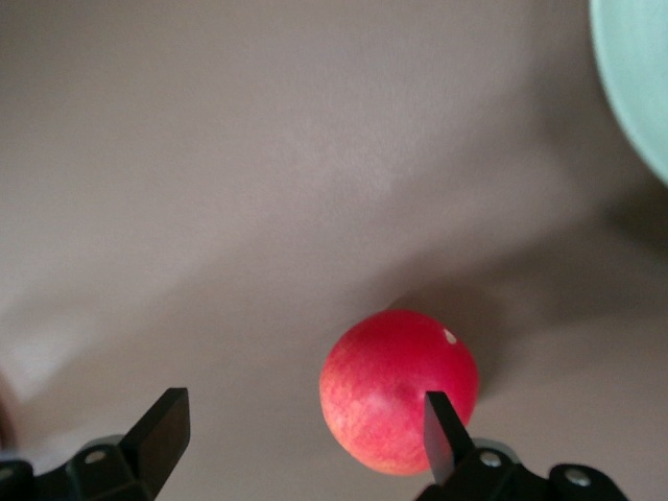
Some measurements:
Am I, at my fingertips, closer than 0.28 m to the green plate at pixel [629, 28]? Yes
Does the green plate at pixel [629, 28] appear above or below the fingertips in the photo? Above
